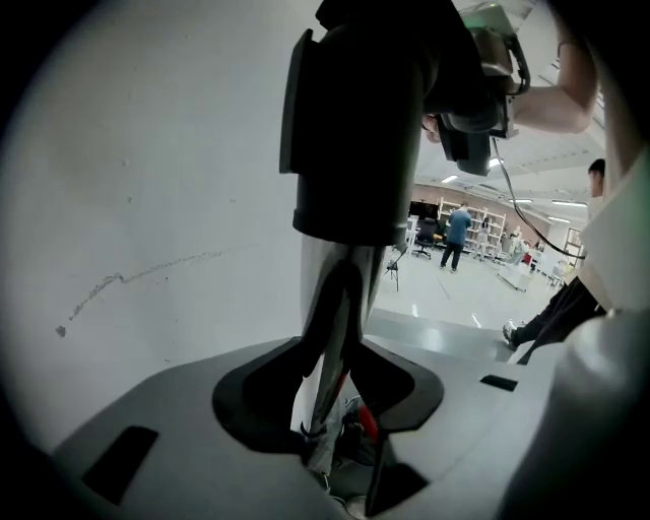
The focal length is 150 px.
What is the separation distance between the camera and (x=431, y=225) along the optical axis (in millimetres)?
3851

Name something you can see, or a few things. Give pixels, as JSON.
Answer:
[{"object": "person", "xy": [459, 229]}, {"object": "wide black collar", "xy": [354, 122]}, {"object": "shiny silver wand", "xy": [333, 295]}]

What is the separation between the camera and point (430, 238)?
12.903ft

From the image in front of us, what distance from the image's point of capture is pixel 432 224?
12.616ft
